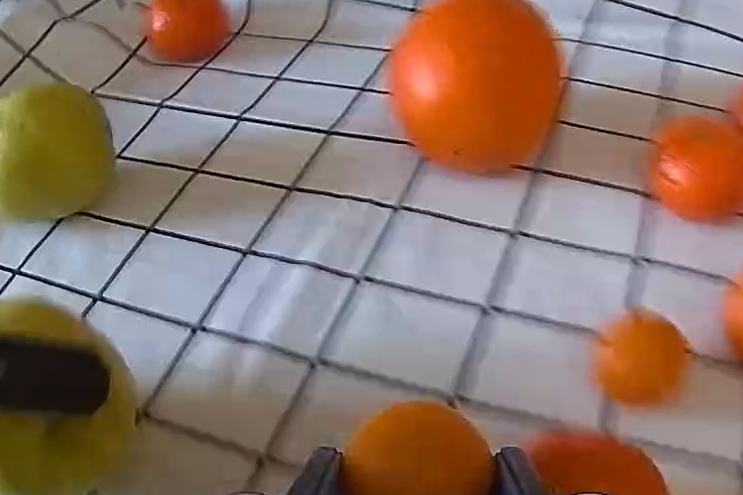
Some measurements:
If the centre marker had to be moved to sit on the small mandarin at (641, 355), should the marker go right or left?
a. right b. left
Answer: a. right
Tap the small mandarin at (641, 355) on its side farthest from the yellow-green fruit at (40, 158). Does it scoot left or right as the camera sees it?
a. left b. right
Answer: a. left
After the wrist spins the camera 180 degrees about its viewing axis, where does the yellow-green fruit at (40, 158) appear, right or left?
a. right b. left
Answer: a. right
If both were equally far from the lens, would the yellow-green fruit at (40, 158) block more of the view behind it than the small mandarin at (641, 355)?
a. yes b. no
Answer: a. yes
